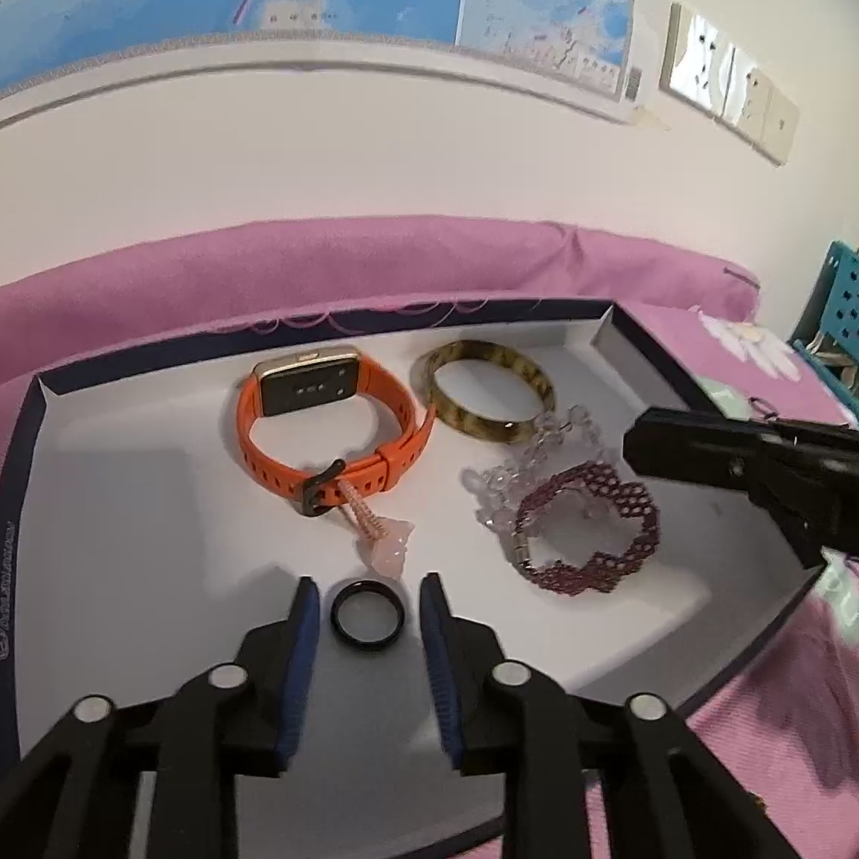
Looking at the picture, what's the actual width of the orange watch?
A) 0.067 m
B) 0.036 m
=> A) 0.067 m
